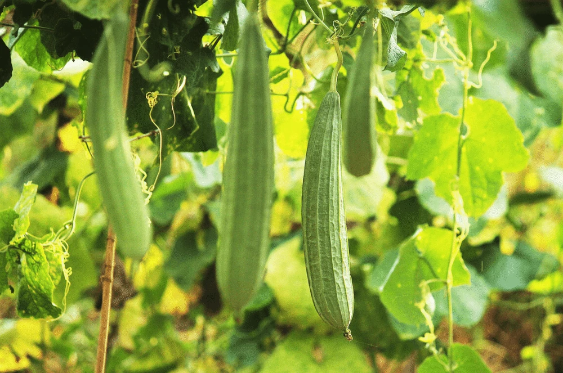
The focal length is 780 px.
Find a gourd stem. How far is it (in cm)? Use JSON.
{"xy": [336, 67], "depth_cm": 92.1}
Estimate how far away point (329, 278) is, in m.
0.85
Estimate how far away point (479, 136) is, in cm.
126.6
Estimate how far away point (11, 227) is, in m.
1.07
